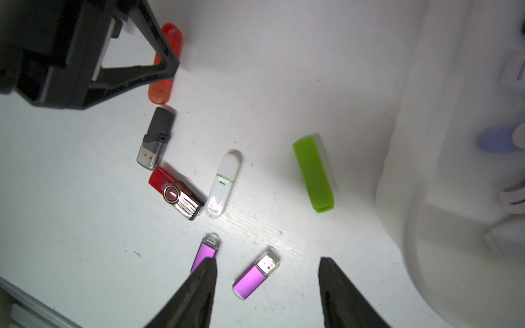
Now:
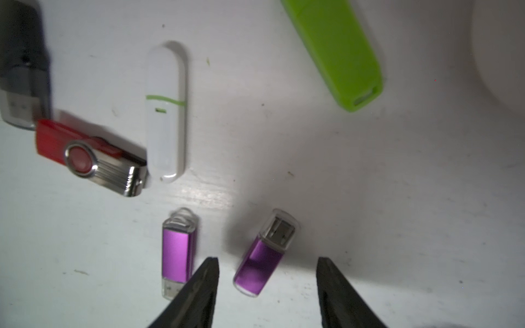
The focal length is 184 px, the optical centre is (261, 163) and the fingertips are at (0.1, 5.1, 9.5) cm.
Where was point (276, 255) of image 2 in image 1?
[261, 277]
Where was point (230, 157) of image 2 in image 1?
[250, 213]
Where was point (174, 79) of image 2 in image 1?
[234, 170]
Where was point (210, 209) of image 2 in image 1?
[230, 239]
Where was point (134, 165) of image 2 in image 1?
[197, 203]
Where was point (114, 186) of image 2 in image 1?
[183, 212]
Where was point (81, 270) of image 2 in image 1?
[137, 252]
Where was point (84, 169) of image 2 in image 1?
[171, 199]
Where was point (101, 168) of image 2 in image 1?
[180, 201]
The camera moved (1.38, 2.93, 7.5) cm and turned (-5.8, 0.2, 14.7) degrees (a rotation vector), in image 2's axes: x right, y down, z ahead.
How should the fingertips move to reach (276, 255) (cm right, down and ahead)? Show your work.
In image 1: (261, 277)
Lens distortion: small
Corrected for the turn = (261, 277) rotated by (5.8, -0.2, -14.7) degrees = (285, 249)
Disparity in x = 285 - 276 = 9 px, too small to triangulate
Estimated depth ≈ 9.8 cm
Right of the camera ≈ 0.8 cm
Down from the camera ≈ 4.6 cm
Offset = (right, down, depth) - fingertips = (0.8, 4.6, 9.8) - (0.1, 5.1, 9.5) = (0.7, -0.5, 0.3) cm
Would closing now pinch that exact spot? yes
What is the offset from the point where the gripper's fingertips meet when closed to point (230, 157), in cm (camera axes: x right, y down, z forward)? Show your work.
In image 1: (250, 213)
Lens distortion: small, but non-square pixels can throw off triangulation
Estimated depth ≈ 9.1 cm
Right of the camera = (x - centre x) * depth / focal length = (230 - 261) * 9.1 / 184 = -1.5 cm
Down from the camera = (y - centre y) * depth / focal length = (157 - 163) * 9.1 / 184 = -0.3 cm
Offset = (right, down, depth) - fingertips = (-1.5, -0.3, 9.1) - (0.1, 5.1, 9.5) = (-1.6, -5.4, -0.4) cm
Would closing now pinch that exact spot? no
